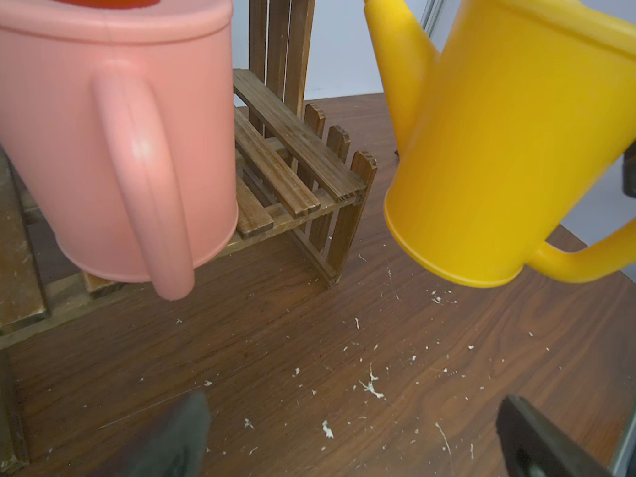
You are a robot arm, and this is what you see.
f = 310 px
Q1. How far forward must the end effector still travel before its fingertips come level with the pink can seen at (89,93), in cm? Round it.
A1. 4 centimeters.

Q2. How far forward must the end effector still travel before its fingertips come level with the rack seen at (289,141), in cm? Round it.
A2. 22 centimeters.

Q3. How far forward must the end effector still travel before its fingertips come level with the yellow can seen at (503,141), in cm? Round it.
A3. 6 centimeters.

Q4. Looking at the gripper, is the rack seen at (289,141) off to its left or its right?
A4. Left.

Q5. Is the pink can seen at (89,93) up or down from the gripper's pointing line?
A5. Up.

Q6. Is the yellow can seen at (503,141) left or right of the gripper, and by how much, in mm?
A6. Right: 63 millimeters.

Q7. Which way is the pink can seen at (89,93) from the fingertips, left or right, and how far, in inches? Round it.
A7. Left: 3 inches.

